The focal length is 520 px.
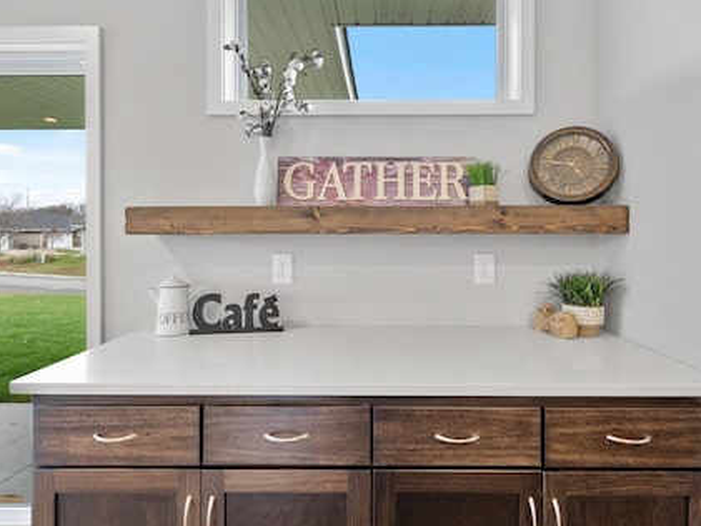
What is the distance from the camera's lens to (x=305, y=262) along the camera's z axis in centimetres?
203

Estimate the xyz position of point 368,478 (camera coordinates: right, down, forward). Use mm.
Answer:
(47, 525, 1316)

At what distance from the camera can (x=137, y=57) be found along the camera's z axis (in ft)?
6.56

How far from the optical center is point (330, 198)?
6.51ft

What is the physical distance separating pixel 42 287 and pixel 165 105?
950mm

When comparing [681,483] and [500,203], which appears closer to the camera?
[681,483]

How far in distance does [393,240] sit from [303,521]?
1036 mm

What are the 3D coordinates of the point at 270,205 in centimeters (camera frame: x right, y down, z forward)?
(-29, -21, 191)

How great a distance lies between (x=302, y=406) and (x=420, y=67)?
1464mm

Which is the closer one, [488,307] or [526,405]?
[526,405]

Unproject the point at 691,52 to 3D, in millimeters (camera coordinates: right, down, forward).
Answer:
(923, -570, 1343)

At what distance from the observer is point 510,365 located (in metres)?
1.46

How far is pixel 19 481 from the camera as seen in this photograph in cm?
234

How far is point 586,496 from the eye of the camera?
1282 mm

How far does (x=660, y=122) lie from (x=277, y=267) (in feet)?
4.56

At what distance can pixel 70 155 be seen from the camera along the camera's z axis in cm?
223

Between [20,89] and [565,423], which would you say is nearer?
[565,423]

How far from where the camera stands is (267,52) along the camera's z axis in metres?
2.17

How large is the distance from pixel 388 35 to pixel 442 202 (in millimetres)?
776

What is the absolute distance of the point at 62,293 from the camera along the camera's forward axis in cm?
225

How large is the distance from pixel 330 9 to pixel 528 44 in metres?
0.83
